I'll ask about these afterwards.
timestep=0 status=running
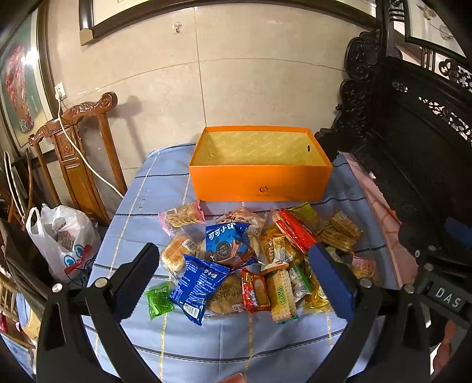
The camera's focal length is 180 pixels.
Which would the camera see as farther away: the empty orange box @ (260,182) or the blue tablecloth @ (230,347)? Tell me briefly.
The empty orange box is further away.
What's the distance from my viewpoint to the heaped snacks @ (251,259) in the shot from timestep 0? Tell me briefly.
It's roughly 0.267 m from the lens.
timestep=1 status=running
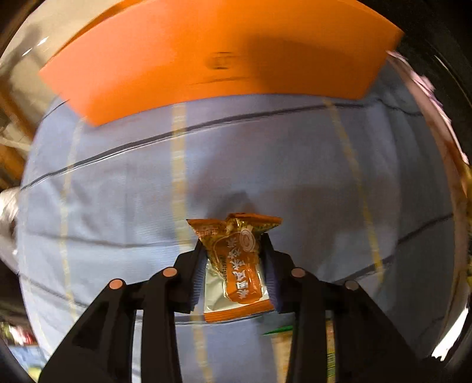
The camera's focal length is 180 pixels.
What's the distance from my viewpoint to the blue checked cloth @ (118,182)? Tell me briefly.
Depth: 0.136 m.
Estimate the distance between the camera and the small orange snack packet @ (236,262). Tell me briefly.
Maybe 0.097 m.
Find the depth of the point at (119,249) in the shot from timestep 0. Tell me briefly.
Estimated at 0.356 m.
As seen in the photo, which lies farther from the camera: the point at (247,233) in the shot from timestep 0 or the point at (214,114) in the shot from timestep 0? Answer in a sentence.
My answer is the point at (214,114) in the shot from timestep 0.
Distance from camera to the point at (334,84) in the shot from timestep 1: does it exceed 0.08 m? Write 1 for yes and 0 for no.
1
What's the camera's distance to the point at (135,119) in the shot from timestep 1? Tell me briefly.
Estimated at 0.154 m.
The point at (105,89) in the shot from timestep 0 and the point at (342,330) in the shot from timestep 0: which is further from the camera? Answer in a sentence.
It would be the point at (105,89) in the shot from timestep 0.
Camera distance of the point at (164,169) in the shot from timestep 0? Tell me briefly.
It's about 0.569 m away.
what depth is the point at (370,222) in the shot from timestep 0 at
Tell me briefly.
0.372 m, roughly.
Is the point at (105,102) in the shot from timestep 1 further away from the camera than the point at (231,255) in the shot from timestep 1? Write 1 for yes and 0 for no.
1
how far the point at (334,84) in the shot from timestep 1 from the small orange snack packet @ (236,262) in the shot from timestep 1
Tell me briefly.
Looks like 0.180 m.
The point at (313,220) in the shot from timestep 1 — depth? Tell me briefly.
It's roughly 0.121 m from the lens.
